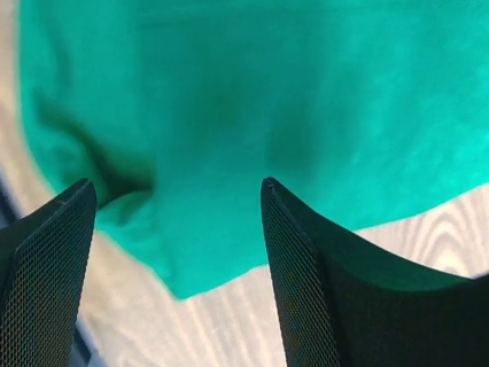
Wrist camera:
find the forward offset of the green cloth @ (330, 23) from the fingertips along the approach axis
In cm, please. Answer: About 4.1 cm along the axis.
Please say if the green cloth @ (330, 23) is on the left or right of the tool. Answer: Right, I think.
